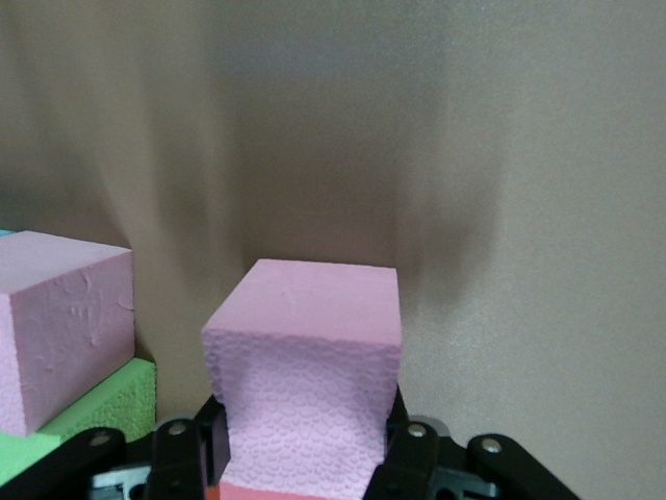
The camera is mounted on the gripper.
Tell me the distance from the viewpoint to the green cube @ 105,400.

Approximately 177 millimeters.

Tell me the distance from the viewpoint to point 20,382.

Approximately 144 millimeters.

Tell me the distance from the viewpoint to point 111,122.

Approximately 175 millimeters.

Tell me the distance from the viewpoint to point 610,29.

Approximately 136 millimeters.

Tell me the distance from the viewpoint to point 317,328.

Approximately 120 millimeters.

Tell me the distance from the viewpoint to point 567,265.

Approximately 159 millimeters.

